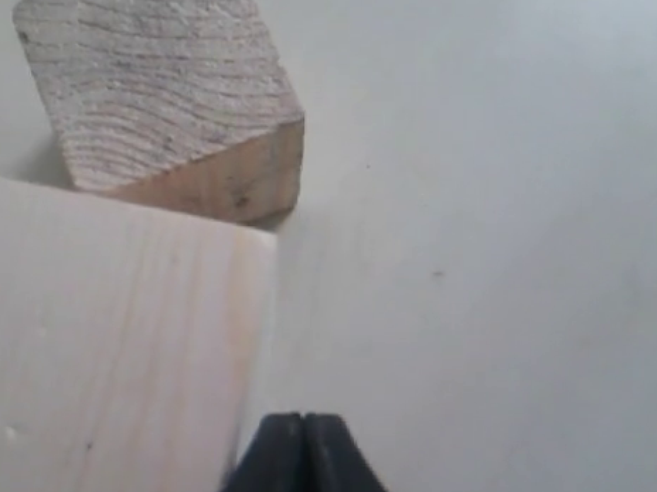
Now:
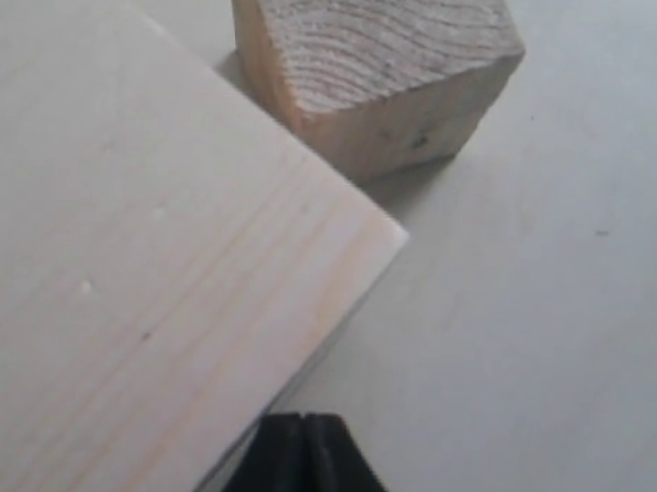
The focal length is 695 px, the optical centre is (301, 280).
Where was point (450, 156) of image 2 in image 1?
[288, 208]
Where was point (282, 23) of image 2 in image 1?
[62, 104]
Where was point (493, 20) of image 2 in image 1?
[272, 88]
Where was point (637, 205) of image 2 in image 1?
[474, 245]
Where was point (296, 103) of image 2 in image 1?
[76, 183]
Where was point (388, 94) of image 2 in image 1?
[170, 167]
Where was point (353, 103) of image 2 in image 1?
[134, 179]
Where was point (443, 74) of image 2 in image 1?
[224, 144]
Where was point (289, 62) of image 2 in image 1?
[69, 143]
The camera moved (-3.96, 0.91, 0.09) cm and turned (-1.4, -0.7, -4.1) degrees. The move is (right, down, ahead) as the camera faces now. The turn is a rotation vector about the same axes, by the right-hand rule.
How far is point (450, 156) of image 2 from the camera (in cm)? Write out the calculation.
In image 1: (288, 208)
Lens distortion: small
Without the rotation = (288, 208) rotated by (1.4, 0.7, 4.1) degrees = (302, 190)
Parallax in x = 302 - 450 = -148 px
Pixels from centre = 302 - 301 = 1 px
Depth = (focal length · move right - pixels from centre · move ahead) / parallax = (695 · (-3.96) - 1 · 0.09) / (-148) = (-2752.2 - 0.09) / (-148) = -2752.29 / (-148) = 18.6 cm
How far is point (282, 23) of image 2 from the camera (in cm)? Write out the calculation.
In image 1: (62, 104)
Lens distortion: small
Without the rotation = (62, 104) rotated by (1.4, 0.7, 4.1) degrees = (84, 70)
Parallax in x = 84 - 282 = -198 px
Pixels from centre = 84 - 301 = -217 px
Depth = (focal length · move right - pixels from centre · move ahead) / parallax = (695 · (-3.96) - (-217) · 0.09) / (-198) = (-2752.2 - (-19.53)) / (-198) = -2732.67 / (-198) = 13.8 cm
